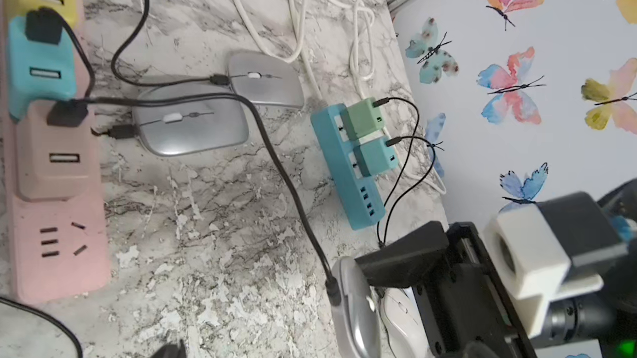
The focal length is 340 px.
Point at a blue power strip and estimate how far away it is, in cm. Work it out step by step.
Pixel: (358, 190)
Edges: (326, 107), (371, 225)
Span in pixels = sqrt((371 - 326)^2 + (225 - 107)^2) = 126 px
Actual span: about 15.6 cm
Distance = focal length * actual span / span in pixels = 340 * 15.6 / 126 = 42.1 cm
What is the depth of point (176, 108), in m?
0.29
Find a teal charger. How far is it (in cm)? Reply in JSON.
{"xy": [41, 62], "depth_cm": 17.2}
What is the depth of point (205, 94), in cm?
32.1
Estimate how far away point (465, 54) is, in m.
0.77
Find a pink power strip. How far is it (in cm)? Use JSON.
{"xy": [58, 230], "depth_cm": 19.5}
